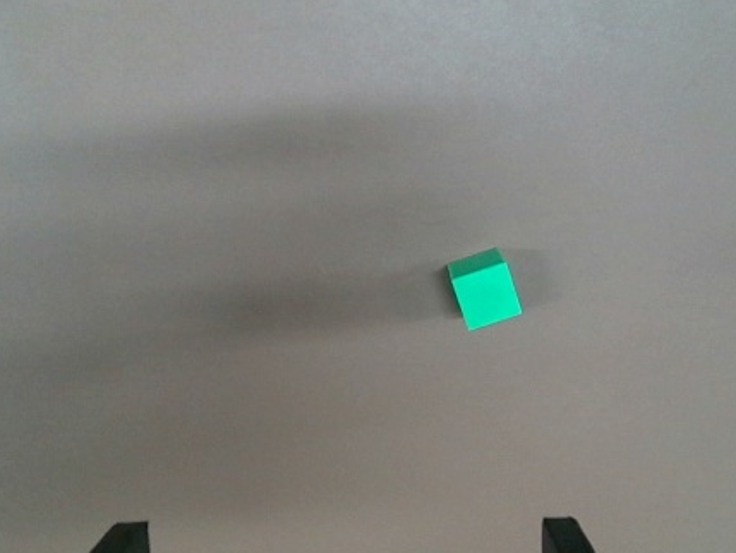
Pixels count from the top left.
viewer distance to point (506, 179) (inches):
16.5
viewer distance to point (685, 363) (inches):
17.8
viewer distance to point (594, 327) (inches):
17.6
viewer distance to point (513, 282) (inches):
17.3
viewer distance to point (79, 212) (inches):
17.1
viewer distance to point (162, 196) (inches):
16.9
